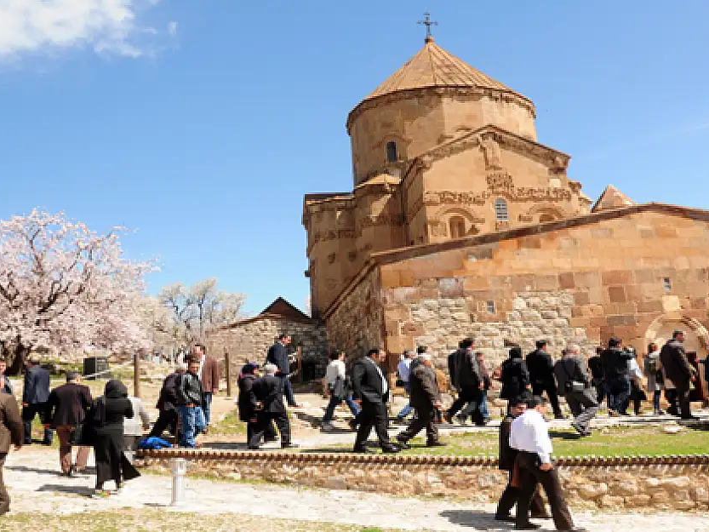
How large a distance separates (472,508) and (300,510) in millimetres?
2136

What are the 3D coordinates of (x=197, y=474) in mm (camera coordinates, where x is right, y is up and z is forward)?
(-2262, -3008, 10092)

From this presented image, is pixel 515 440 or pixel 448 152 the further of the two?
pixel 448 152

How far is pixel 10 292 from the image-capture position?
23.6 meters

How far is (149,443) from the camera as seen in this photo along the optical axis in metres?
10.4

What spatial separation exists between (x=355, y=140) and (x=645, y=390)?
1859 centimetres

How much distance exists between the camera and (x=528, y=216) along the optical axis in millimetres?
23883

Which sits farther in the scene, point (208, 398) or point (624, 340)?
point (624, 340)

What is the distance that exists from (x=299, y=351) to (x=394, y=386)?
375 inches

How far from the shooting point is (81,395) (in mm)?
9679

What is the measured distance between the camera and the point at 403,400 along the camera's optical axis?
15002 mm

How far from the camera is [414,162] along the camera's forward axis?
24.9 metres

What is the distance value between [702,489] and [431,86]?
74.4 ft

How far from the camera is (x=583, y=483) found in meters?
8.59

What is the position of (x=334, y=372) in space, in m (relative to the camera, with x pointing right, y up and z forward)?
(-0.36, -1.99, 12.93)

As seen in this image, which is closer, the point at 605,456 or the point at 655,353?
the point at 605,456

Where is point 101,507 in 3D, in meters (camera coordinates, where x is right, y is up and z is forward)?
(-2.80, -2.69, 7.84)

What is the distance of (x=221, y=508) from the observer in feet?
26.5

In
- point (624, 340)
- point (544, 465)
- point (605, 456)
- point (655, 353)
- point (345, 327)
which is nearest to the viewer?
point (544, 465)

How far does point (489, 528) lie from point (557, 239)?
1098 cm

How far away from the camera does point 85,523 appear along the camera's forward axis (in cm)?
715

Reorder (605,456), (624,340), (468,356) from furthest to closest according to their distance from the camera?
1. (624,340)
2. (468,356)
3. (605,456)

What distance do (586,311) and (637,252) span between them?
6.95ft
